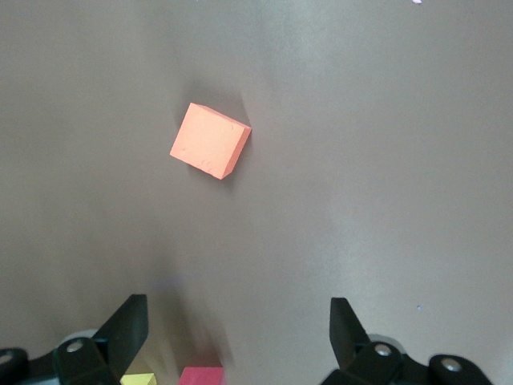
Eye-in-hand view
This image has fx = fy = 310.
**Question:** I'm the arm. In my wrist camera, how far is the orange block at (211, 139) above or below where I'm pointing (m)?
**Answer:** up by 0.106 m

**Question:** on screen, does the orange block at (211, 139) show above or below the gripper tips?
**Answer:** above

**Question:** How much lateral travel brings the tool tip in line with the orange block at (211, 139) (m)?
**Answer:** left by 0.039 m

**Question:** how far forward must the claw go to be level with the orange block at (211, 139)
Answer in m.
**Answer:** roughly 0.167 m

